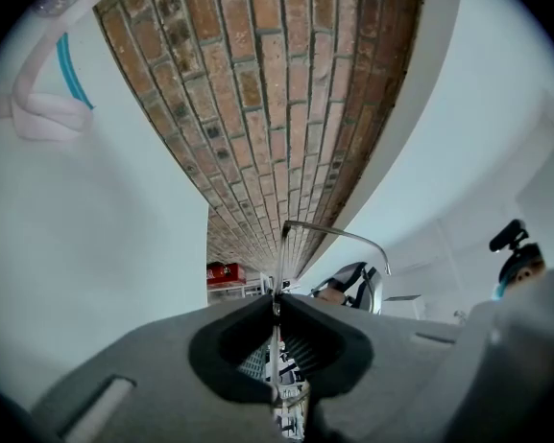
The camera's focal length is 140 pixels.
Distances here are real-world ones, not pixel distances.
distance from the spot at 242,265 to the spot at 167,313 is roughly 155 centimeters
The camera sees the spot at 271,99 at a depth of 30 centimeters.
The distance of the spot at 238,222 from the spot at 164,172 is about 51 centimeters.
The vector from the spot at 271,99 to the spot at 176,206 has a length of 39 centimeters.
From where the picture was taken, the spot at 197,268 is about 43 centimeters away.
